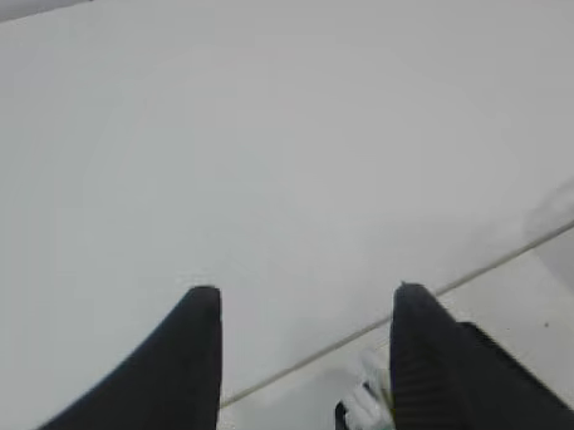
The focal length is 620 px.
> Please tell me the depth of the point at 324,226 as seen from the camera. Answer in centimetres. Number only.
45.9
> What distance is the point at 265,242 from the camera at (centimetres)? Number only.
45.0
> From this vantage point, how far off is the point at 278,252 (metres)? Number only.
0.443
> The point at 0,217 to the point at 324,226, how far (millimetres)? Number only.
248
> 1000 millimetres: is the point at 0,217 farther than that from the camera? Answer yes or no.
No
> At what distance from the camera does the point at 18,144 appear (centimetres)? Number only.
54.7
